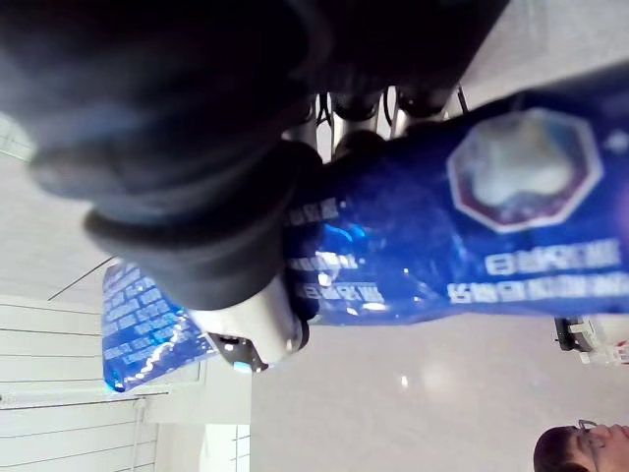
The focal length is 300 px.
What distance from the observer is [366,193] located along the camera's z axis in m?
0.076

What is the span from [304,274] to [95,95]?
65mm

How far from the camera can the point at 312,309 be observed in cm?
9.5

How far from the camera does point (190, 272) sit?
0.067 metres

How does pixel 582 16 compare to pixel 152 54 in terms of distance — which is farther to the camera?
pixel 582 16

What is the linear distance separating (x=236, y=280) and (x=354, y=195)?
3.7 centimetres

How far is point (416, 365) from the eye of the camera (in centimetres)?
116.0

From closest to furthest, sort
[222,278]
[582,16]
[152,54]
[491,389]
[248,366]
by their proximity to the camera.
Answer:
[152,54] < [222,278] < [248,366] < [582,16] < [491,389]

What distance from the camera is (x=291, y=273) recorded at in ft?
0.300

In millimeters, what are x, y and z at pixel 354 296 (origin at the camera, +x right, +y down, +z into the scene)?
(14, 14, 86)

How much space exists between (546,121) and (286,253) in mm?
67

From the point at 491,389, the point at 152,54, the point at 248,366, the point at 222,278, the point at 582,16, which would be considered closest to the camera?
the point at 152,54

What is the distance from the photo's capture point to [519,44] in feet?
1.282

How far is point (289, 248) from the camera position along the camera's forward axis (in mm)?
88

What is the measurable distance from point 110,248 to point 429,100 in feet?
0.345

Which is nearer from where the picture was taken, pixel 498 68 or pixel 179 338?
pixel 179 338

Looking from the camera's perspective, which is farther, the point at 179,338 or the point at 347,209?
the point at 179,338

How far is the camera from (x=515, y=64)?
1.363ft

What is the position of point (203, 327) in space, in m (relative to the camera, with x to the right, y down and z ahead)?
(-0.031, 0.024, 0.088)

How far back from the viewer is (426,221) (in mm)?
70

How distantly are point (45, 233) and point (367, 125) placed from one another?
0.812 meters

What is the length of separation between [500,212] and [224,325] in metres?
0.073

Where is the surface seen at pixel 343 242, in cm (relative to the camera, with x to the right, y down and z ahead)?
(1.0, -0.1, 8.1)
